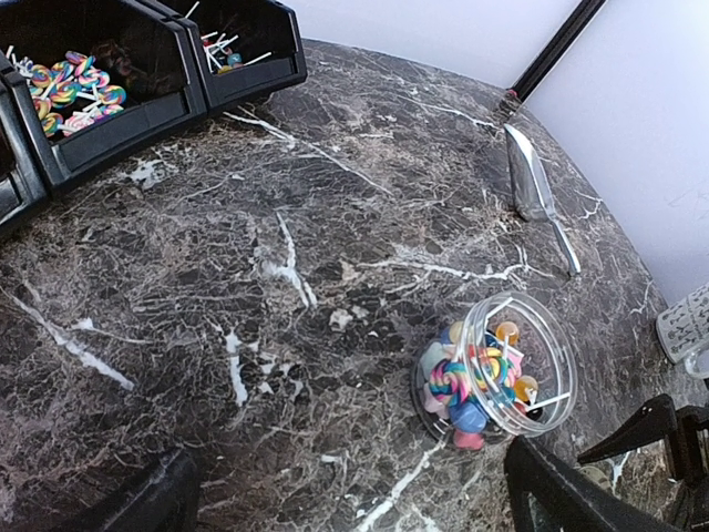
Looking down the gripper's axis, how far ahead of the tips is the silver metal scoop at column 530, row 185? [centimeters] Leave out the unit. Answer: 29.5
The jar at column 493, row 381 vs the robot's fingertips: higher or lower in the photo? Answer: Higher.
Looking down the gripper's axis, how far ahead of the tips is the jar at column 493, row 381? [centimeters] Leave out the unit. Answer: 8.1
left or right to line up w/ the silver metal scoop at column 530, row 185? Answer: right
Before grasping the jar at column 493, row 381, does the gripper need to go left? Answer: No.
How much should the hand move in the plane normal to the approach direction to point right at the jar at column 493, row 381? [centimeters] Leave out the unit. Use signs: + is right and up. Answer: [7.5, -4.2]
